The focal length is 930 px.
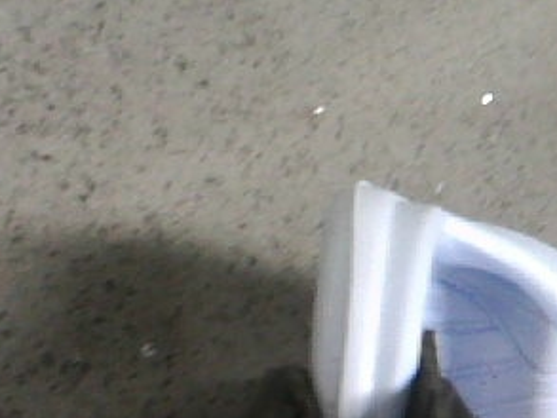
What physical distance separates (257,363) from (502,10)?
0.244 m

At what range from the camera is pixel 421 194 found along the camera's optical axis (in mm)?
330

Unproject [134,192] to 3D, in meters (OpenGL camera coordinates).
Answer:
(-0.037, 0.004, -0.242)

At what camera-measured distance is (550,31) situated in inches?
17.83

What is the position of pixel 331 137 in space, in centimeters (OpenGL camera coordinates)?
(1.7, 2.3, -30.5)

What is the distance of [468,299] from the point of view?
0.174 meters

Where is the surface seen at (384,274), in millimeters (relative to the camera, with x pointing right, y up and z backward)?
(15, -9, -128)

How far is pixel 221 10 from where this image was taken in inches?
11.39

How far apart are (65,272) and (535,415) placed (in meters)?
0.111

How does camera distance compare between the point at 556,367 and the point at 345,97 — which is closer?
the point at 556,367

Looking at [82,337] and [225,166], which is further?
[225,166]

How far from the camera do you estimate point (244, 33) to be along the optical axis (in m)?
0.293

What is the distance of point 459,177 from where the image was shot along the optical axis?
13.82 inches

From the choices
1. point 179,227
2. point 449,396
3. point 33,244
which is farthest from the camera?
point 179,227

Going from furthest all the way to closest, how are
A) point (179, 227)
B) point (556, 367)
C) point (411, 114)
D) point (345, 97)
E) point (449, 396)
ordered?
point (411, 114)
point (345, 97)
point (179, 227)
point (556, 367)
point (449, 396)

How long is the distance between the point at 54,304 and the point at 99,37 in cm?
7.6

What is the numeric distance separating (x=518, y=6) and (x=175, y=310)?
272mm

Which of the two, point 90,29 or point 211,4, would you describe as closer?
point 90,29

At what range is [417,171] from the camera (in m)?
0.333

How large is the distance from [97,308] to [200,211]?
4.4cm

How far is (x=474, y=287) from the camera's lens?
0.171 metres

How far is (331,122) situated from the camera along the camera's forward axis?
308mm
